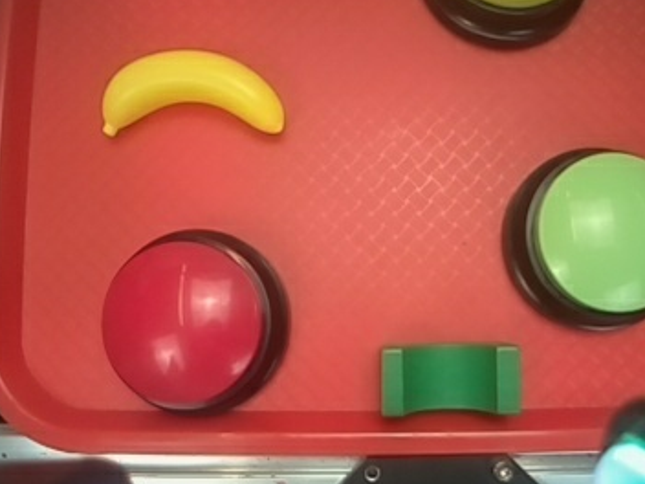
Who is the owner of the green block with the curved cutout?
The photo cannot tell.

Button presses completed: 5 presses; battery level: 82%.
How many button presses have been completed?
5 presses

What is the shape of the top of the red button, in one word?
Round

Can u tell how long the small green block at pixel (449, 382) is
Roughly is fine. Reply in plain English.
I make the small green block at pixel (449, 382) about 6 cm.

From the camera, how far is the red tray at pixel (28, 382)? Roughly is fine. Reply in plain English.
28 cm from the camera.

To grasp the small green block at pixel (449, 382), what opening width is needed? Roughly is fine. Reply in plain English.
About 3 cm across.

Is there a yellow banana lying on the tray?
Yes, there is.

